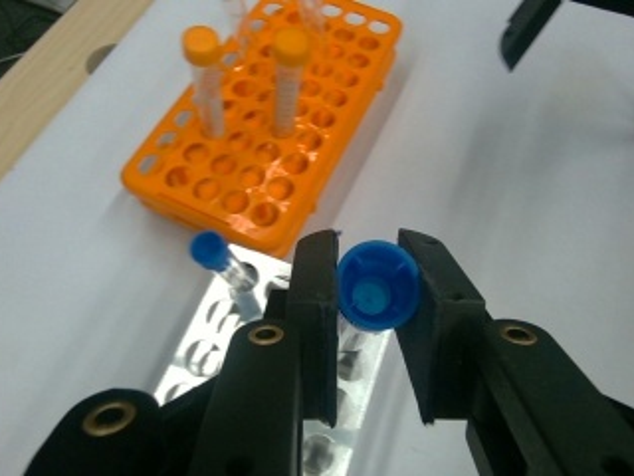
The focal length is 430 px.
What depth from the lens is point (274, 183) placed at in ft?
0.978

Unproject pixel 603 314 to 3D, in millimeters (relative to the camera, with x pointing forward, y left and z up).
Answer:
(308, -210, -56)

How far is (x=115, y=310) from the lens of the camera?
305 millimetres

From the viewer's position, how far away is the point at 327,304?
7.6 centimetres

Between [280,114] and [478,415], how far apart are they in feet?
0.810

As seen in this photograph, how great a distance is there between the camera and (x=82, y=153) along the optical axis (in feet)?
1.183

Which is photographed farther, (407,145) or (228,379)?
(407,145)

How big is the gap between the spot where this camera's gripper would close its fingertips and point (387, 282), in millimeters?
25

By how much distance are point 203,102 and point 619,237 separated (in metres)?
0.329

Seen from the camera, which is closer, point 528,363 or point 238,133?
point 528,363

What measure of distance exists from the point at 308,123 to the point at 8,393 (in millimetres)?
269

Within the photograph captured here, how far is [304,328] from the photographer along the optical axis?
76mm

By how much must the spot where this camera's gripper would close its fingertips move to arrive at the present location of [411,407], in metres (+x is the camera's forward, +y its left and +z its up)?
(0.167, -0.050, -0.104)

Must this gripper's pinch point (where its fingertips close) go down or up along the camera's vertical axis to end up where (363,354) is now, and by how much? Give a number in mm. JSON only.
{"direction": "down", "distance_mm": 52}

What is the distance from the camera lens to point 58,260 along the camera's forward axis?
0.320 meters

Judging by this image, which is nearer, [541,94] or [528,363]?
[528,363]

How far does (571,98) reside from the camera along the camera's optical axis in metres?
0.391

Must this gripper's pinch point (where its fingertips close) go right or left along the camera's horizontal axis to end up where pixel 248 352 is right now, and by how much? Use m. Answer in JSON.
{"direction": "left", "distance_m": 0.023}

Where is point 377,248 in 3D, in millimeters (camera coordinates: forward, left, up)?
(87, -12, -2)

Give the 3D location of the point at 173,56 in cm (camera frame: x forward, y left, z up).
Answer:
(40.8, 13.6, 17.1)

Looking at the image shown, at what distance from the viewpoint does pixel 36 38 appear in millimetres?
1360

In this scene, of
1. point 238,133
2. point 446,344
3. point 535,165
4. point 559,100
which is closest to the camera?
point 446,344

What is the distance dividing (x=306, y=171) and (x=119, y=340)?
172 millimetres

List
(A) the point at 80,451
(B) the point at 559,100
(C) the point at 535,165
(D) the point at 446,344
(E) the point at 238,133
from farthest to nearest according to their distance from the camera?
(B) the point at 559,100 → (C) the point at 535,165 → (E) the point at 238,133 → (D) the point at 446,344 → (A) the point at 80,451

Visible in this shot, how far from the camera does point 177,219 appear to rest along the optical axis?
31.1 centimetres

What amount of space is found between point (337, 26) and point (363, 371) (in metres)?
0.283

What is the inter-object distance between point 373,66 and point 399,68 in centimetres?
7.5
